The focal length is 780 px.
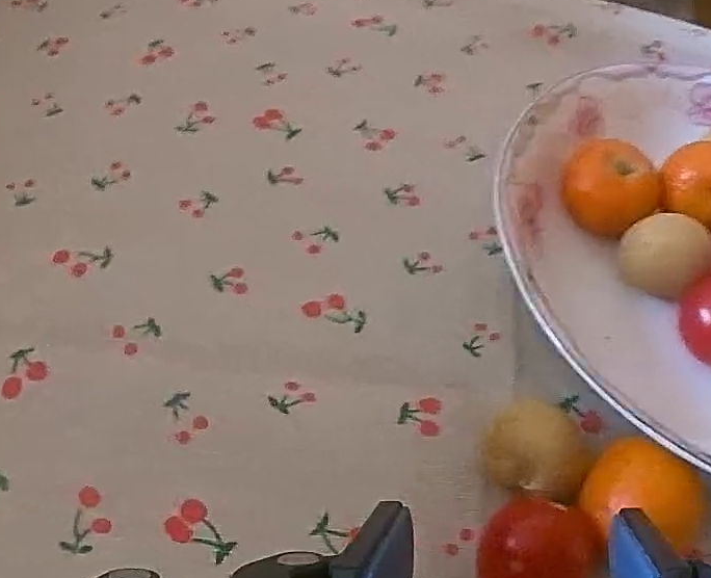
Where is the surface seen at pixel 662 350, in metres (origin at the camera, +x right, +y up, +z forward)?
(0.094, -0.019, 0.227)

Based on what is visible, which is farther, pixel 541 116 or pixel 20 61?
pixel 20 61

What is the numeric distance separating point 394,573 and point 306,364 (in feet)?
0.34

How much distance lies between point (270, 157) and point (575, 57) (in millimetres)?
146

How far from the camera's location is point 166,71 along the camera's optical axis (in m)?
0.29

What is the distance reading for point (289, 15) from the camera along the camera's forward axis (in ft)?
1.07

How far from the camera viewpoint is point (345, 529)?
19.1cm

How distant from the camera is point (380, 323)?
9.08 inches

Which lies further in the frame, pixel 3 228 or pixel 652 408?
pixel 3 228

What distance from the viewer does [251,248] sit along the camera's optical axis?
0.799ft

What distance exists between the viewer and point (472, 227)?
10.19 inches

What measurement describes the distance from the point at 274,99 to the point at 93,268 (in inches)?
3.96

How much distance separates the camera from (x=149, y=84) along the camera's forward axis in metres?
0.29

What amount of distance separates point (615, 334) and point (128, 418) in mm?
145

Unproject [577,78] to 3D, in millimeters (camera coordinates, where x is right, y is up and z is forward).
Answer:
(77, 76, 264)

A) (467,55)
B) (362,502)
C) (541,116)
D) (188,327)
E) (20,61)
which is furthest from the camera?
(467,55)

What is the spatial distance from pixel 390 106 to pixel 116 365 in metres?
0.14

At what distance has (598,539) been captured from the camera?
17.9 cm

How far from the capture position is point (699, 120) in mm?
281

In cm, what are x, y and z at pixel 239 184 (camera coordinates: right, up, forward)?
(-4.0, 3.5, 26.1)

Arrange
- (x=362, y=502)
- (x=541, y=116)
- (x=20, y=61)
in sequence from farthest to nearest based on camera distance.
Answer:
(x=20, y=61)
(x=541, y=116)
(x=362, y=502)

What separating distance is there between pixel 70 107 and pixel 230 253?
0.319 feet

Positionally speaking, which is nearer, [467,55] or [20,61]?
[20,61]
